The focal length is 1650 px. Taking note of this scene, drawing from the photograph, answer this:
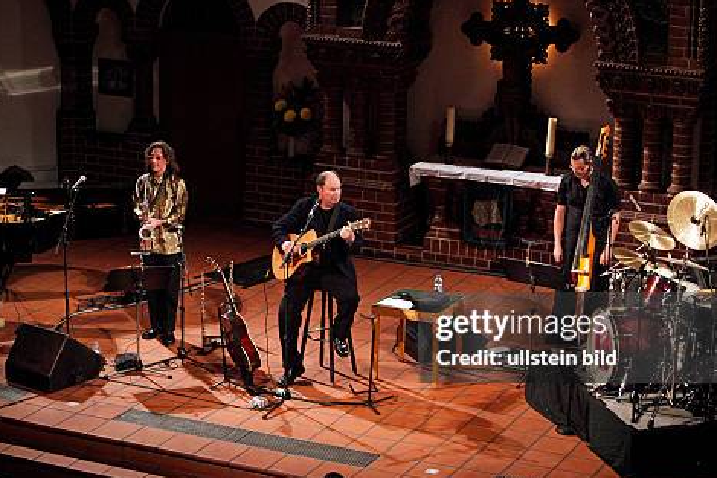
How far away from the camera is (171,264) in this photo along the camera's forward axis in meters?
14.5

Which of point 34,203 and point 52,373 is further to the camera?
point 34,203

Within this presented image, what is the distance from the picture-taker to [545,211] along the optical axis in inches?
677

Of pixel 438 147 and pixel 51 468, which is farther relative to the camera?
pixel 438 147

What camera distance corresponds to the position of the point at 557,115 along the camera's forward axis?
1742 cm

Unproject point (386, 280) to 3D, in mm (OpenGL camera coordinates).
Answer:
(290, -423, -16992)

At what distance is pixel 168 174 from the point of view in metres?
14.4

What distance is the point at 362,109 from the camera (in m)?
17.6

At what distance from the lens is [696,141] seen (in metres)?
16.3

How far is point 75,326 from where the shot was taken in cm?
1536

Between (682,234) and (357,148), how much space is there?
5835mm

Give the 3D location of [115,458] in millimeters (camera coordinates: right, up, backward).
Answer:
(-1858, -1677, -12604)

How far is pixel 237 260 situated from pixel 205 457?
5578mm

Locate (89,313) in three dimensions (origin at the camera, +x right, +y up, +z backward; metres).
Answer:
(-2.57, -0.71, -15.76)

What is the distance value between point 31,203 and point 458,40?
4868 mm

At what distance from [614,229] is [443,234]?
3.97 meters

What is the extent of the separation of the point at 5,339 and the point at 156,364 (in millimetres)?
1578

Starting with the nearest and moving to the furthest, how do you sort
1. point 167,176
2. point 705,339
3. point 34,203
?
point 705,339
point 167,176
point 34,203

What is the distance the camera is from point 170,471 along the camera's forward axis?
12.4 meters

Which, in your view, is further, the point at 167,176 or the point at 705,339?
the point at 167,176

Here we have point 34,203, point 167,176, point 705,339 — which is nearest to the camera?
point 705,339

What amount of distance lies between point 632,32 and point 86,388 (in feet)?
20.7

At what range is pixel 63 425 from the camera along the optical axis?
12910mm
